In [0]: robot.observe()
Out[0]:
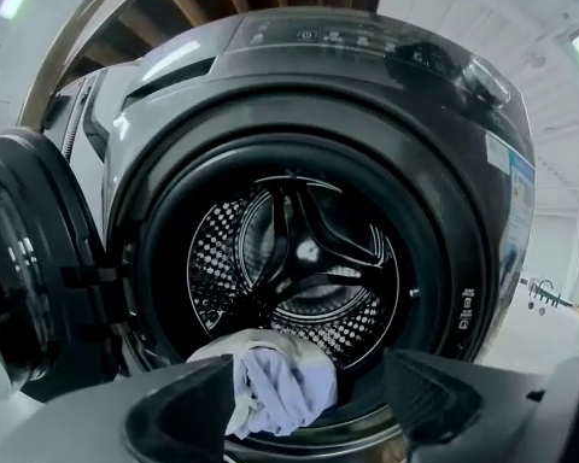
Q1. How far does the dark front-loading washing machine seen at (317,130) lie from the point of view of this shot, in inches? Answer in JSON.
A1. {"answer_in": 6.1}

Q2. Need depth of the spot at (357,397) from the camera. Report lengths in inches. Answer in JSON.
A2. {"answer_in": 6.6}

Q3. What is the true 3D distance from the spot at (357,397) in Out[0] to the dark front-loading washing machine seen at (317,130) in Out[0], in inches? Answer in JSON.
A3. {"answer_in": 12.3}

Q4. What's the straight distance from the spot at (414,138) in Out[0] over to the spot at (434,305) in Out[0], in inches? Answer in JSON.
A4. {"answer_in": 6.4}

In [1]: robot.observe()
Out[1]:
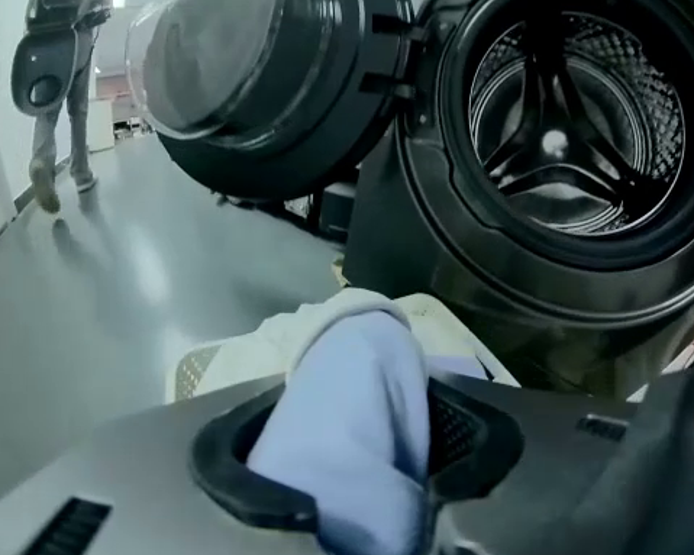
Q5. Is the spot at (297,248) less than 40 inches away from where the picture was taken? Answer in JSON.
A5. {"answer": true}

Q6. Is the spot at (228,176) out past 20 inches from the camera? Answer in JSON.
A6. {"answer": false}

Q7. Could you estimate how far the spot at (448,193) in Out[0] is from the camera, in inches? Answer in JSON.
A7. {"answer_in": 5.1}

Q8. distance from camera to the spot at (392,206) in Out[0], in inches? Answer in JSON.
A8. {"answer_in": 5.9}

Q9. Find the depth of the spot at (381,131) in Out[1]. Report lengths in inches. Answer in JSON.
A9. {"answer_in": 10.4}

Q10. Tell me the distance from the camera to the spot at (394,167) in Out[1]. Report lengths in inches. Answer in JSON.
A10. {"answer_in": 12.0}

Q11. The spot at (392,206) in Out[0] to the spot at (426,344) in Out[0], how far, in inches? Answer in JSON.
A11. {"answer_in": 6.2}

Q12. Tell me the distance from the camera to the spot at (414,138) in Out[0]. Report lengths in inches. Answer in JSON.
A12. {"answer_in": 5.1}

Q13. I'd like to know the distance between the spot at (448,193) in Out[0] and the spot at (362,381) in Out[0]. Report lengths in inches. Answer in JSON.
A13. {"answer_in": 10.2}

